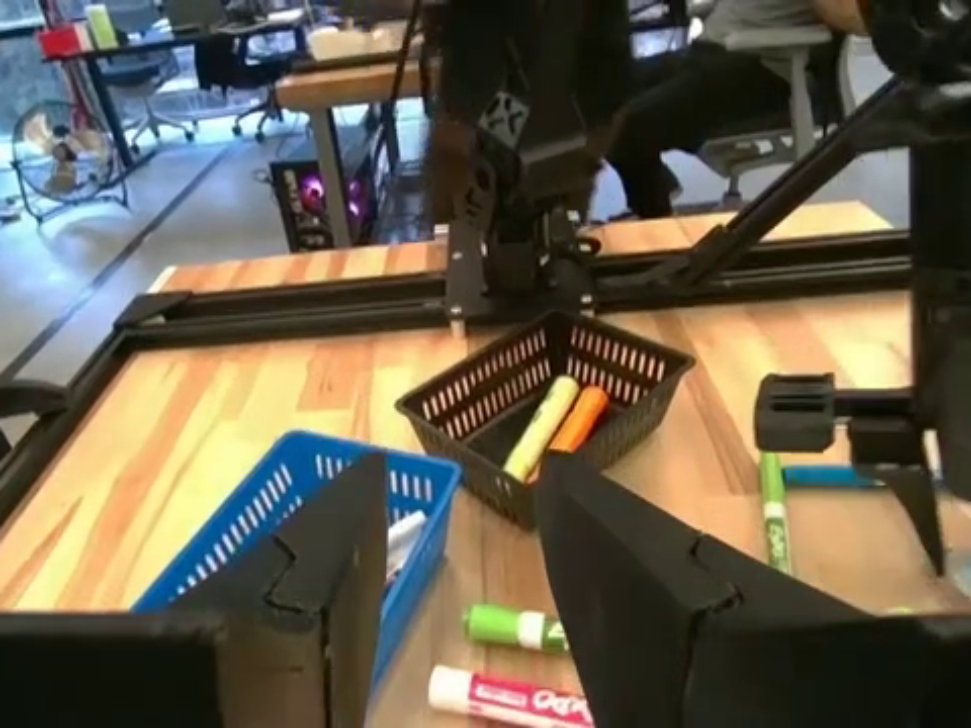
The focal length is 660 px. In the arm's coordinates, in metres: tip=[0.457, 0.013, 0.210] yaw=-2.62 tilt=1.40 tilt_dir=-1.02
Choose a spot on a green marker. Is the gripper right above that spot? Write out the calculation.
Green marker: at (498, 625)
Where the gripper would land: below the image
Offset right in the image ≈ -0.003 m
Offset up in the image ≈ 0.126 m
Image right, in the arm's axes = (cos(yaw), sin(yaw)) = (cos(-2.62), sin(-2.62)) = (-0.867, -0.498)
Image up, in the arm's axes = (-sin(yaw), cos(yaw)) = (0.498, -0.867)
Move = offset right × image right + offset up × image up = -0.003 × (-0.867, -0.498) + 0.126 × (0.498, -0.867) = (0.065, -0.108) m
Goal = tip + move = (0.457, 0.013) + (0.065, -0.108) = (0.522, -0.095) m
Length of the move = √(0.065² + (-0.108)²) = 0.126 m
Lined up (within 0.02 m)? 0.126 ≥ 0.02, so no
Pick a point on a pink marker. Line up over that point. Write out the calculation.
Pink marker: at (468, 694)
Where the gripper would land: below the image
Offset right in the image ≈ -0.020 m
Offset up in the image ≈ 0.091 m
Image right, in the arm's axes = (cos(yaw), sin(yaw)) = (cos(-2.62), sin(-2.62)) = (-0.867, -0.498)
Image up, in the arm's axes = (-sin(yaw), cos(yaw)) = (0.498, -0.867)
Move = offset right × image right + offset up × image up = -0.020 × (-0.867, -0.498) + 0.091 × (0.498, -0.867) = (0.063, -0.069) m
Goal = tip + move = (0.457, 0.013) + (0.063, -0.069) = (0.520, -0.056) m
Length of the move = √(0.063² + (-0.069)²) = 0.093 m
Lined up before the move (within 0.02 m)? 0.093 ≥ 0.02, so no
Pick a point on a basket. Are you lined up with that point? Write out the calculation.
Basket: at (468, 411)
Where the gripper would land: below the image
Offset right in the image ≈ -0.002 m
Offset up in the image ≈ 0.283 m
Image right, in the arm's axes = (cos(yaw), sin(yaw)) = (cos(-2.62), sin(-2.62)) = (-0.867, -0.498)
Image up, in the arm's axes = (-sin(yaw), cos(yaw)) = (0.498, -0.867)
Move = offset right × image right + offset up × image up = -0.002 × (-0.867, -0.498) + 0.283 × (0.498, -0.867) = (0.143, -0.244) m
Goal = tip + move = (0.457, 0.013) + (0.143, -0.244) = (0.600, -0.231) m
Length of the move = √(0.143² + (-0.244)²) = 0.283 m
Lined up (within 0.02 m)? 0.283 ≥ 0.02, so no
